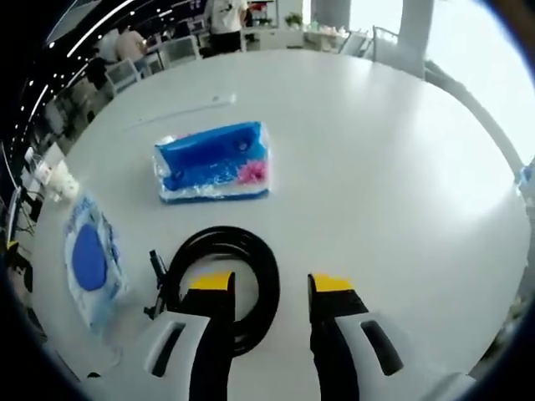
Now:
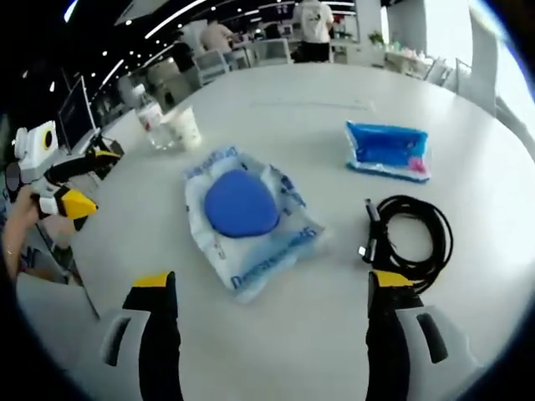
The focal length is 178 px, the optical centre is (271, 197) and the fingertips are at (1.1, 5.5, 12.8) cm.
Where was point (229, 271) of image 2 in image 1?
[88, 320]
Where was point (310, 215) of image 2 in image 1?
[117, 271]
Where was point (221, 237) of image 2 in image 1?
[82, 291]
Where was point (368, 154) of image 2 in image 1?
[185, 177]
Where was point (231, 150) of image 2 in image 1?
[84, 202]
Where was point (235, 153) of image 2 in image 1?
[87, 204]
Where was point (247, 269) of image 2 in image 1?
[94, 318]
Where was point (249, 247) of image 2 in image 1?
[95, 299]
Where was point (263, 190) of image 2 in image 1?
[97, 245]
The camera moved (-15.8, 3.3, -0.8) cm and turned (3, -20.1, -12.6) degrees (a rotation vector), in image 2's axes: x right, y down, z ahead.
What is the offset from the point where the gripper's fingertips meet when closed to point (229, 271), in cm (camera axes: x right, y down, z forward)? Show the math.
In image 1: (88, 320)
Lens distortion: too large to triangulate
Estimated depth ≈ 14.8 cm
Right of the camera ≈ -3.8 cm
Down from the camera ≈ 6.8 cm
From the fingertips = (right, down, depth) - fingertips = (-3.8, 6.8, 14.8) - (1.1, 5.5, 12.8) = (-4.9, 1.3, 2.0) cm
Between the fingers? no
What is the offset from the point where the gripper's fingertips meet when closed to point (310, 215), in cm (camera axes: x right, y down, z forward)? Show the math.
In image 1: (117, 271)
Lens distortion: too large to triangulate
Estimated depth ≈ 16.8 cm
Right of the camera ≈ 3.8 cm
Down from the camera ≈ 1.8 cm
From the fingertips = (right, down, depth) - fingertips = (3.8, 1.8, 16.8) - (1.1, 5.5, 12.8) = (2.7, -3.7, 4.0) cm
Between the fingers? no
